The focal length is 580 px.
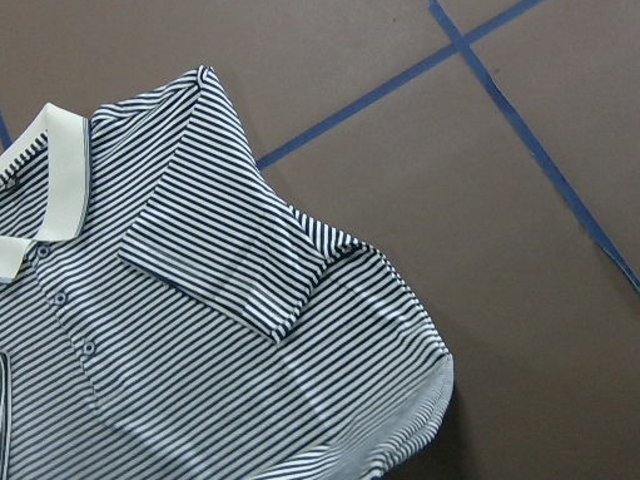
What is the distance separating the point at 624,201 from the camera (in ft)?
1.378

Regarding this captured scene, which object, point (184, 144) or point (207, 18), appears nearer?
point (184, 144)

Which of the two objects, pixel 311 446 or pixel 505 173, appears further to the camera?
pixel 505 173

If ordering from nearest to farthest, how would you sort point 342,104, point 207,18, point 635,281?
point 635,281, point 342,104, point 207,18

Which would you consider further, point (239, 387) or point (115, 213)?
point (115, 213)

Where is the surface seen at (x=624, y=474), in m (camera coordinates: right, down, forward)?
(0.202, 0.156, 0.378)

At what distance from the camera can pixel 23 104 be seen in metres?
0.566

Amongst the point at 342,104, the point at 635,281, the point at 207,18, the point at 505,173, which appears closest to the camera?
the point at 635,281

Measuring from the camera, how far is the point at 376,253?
0.437 meters

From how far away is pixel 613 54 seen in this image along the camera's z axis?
449mm

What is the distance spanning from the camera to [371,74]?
1.608 ft

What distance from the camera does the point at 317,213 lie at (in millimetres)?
471

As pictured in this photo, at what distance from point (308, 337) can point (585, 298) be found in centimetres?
20.2

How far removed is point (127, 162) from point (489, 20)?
0.332 m

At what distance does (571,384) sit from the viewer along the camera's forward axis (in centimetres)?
39.8

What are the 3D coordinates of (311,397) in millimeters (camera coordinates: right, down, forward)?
(-6, 116, 426)

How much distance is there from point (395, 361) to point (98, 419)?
0.239 metres

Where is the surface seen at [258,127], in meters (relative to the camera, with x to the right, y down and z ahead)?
(-0.053, -0.098, 0.503)

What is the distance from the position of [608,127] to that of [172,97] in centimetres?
36.1

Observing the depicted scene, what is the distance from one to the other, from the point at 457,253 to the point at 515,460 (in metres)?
0.151

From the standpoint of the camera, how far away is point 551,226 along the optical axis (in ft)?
1.401

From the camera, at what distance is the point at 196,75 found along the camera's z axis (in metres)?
0.514

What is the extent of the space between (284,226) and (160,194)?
0.120 m
